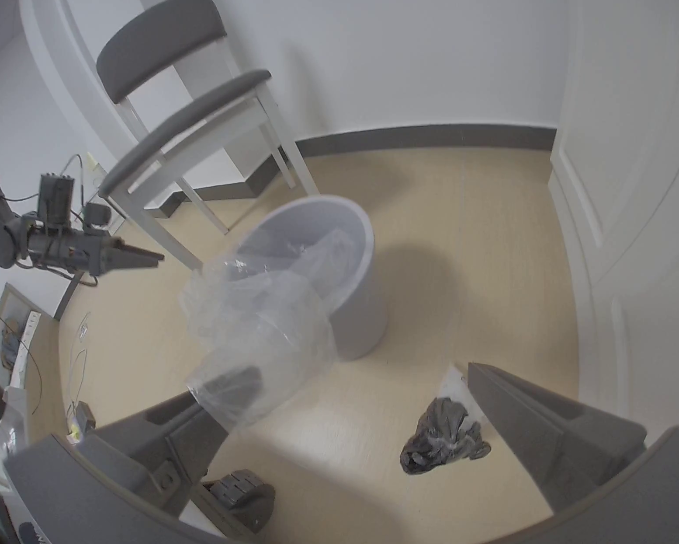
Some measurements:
[request] I'd like to know how much farther the surface at (x=191, y=209) is than the surface at (x=302, y=457) from where the camera is. Tell me briefly.
[reply] The gap is 825 millimeters.
[request] Taking the surface at (x=306, y=441) as the reference, how far behind it is the surface at (x=438, y=67) in depth? Tell me briefly.
[reply] 113 millimeters, approximately.
[request] Please tell me the depth of the surface at (x=308, y=51) as seen from the camera. Tell me briefly.
[reply] Its depth is about 570 millimeters.
